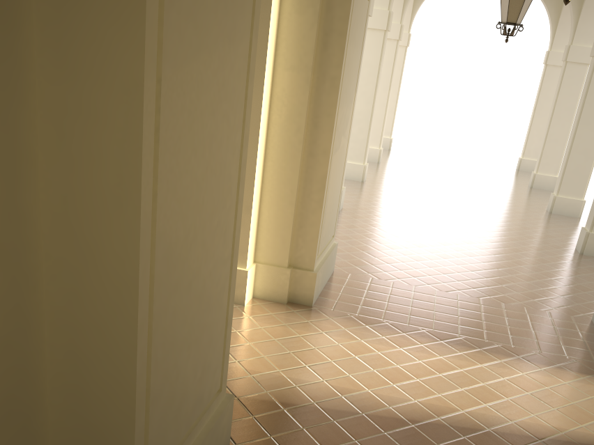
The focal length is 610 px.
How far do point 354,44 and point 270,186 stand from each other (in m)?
1.84

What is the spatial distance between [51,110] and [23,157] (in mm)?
216

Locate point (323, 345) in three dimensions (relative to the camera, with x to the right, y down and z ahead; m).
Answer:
(0.28, 1.27, 6.20)

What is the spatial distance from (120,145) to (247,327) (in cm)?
420

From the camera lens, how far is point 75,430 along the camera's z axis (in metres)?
2.83

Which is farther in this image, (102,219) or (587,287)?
(587,287)

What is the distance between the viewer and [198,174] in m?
3.06

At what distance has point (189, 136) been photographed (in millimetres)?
2882

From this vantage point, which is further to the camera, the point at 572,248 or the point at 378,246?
the point at 572,248

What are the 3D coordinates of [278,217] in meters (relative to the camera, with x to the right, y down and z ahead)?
(-0.21, -0.05, 7.02)

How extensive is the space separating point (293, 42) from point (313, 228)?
1.96 meters

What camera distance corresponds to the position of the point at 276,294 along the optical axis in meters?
7.20

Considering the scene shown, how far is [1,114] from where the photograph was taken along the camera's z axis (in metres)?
2.30

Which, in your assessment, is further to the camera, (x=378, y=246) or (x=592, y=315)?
(x=378, y=246)

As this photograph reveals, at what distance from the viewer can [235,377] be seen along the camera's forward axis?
5.34m

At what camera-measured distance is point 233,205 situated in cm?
370

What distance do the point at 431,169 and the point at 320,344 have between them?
14341mm

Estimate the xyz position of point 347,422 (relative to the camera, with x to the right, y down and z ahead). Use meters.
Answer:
(0.41, 1.63, 4.84)

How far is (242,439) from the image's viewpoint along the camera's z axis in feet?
14.6

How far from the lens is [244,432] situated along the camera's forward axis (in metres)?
4.53

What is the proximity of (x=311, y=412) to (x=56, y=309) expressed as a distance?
2.79 m

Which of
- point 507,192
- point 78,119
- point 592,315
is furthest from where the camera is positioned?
point 507,192

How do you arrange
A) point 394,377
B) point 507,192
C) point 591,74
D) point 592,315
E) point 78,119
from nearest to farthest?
point 78,119 < point 394,377 < point 592,315 < point 591,74 < point 507,192
